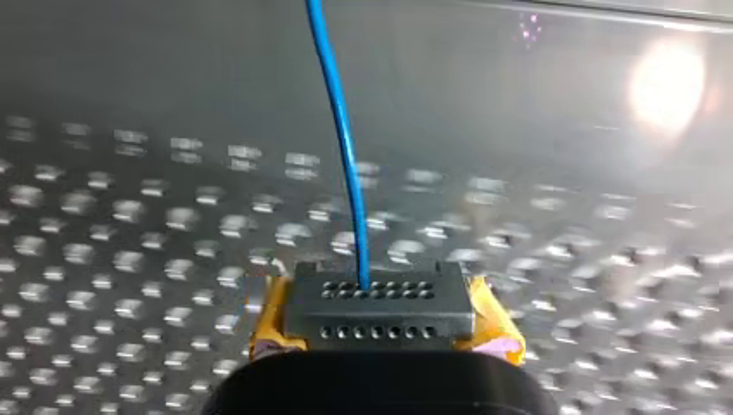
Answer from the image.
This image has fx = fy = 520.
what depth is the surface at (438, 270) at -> About 123 mm.
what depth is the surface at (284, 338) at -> About 110 mm.
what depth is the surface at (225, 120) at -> About 169 mm.
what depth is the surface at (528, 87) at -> About 153 mm.
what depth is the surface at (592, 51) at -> About 147 mm.
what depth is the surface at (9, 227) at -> About 194 mm.
